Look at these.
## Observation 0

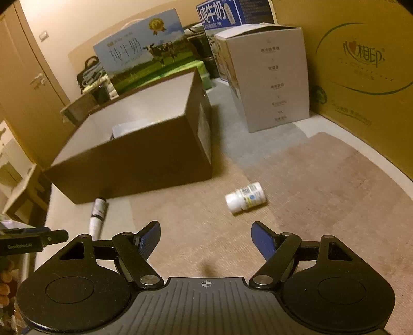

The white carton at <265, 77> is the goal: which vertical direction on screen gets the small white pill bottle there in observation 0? up
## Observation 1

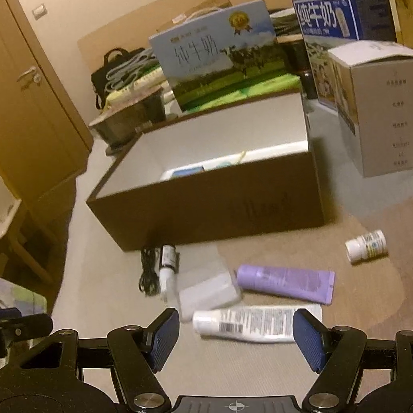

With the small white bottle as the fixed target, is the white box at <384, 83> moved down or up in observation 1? down
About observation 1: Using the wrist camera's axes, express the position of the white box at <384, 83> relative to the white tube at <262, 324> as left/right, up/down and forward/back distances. 17.2 cm to the right, 30.2 cm up, 1.5 cm forward
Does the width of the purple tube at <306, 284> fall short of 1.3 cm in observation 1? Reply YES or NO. NO
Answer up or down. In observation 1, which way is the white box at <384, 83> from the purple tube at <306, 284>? up
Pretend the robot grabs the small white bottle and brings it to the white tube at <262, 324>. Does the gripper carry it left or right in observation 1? left
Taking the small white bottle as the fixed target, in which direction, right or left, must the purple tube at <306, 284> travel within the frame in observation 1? right
